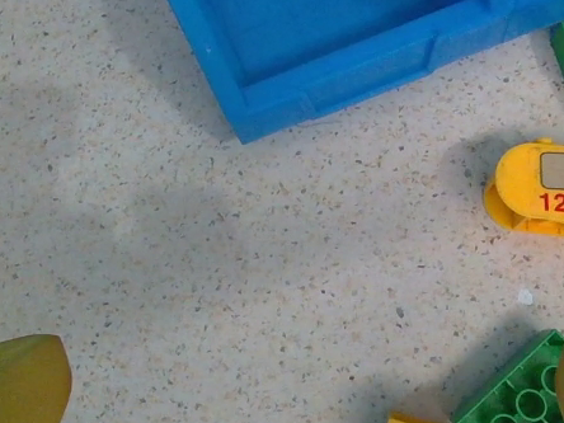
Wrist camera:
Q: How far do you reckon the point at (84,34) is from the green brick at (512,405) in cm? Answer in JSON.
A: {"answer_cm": 34}
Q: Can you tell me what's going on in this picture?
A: A close view looks down on a pale speckled surface with part of a blue plastic tray at the top, a yellow toy piece with red digits at the right, and a green studded brick in the lower right corner.
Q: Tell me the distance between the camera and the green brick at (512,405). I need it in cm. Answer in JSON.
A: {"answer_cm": 22}
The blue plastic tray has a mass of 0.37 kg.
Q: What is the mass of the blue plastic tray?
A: The blue plastic tray has a mass of 0.37 kg.
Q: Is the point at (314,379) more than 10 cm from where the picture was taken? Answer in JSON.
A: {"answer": true}
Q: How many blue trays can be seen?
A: Just one.
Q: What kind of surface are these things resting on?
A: They are on a pale surface speckled with small brown and grey flecks.
